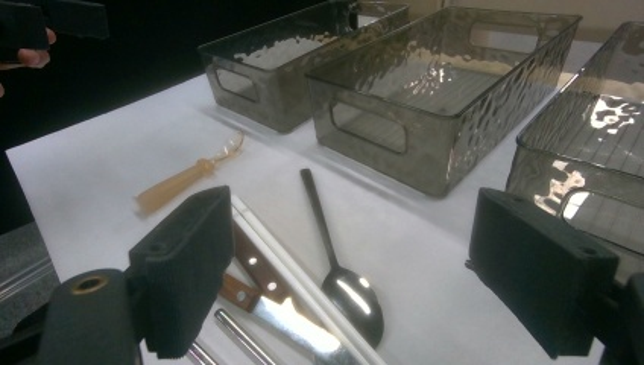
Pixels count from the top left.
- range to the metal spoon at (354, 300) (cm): 20
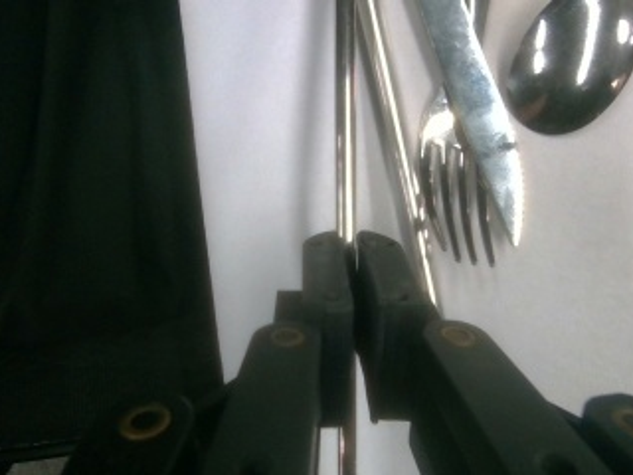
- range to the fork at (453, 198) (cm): 14
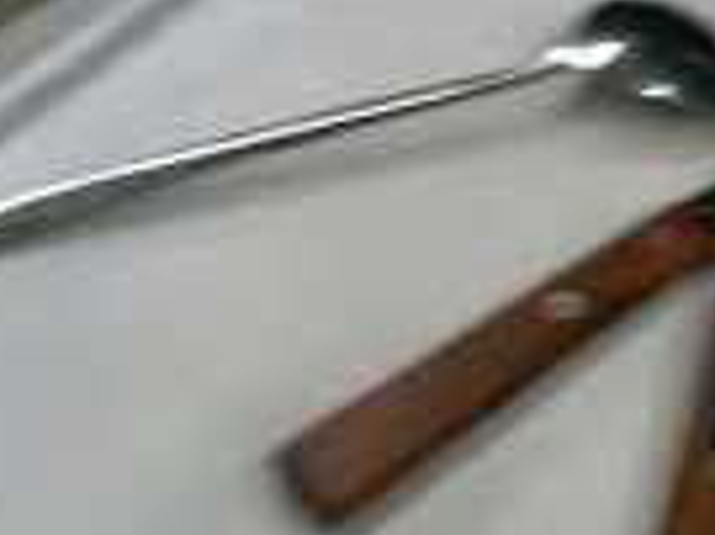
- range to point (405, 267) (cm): 23
